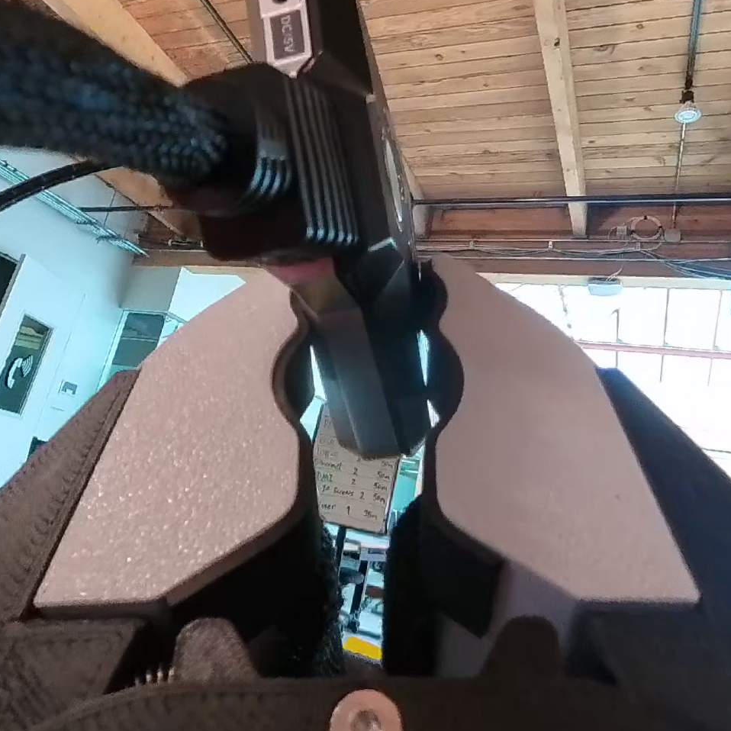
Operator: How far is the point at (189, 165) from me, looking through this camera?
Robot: 7.2 centimetres
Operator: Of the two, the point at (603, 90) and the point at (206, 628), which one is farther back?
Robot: the point at (603, 90)
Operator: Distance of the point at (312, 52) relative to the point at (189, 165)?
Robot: 4.2 centimetres
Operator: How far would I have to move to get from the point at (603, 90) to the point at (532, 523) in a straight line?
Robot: 389.8 centimetres
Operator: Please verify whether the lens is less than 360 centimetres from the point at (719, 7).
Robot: yes
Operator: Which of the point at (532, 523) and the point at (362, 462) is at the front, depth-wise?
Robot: the point at (532, 523)
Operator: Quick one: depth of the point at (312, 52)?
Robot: 10.0 centimetres
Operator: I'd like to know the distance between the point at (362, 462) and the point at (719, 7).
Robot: 272.2 centimetres
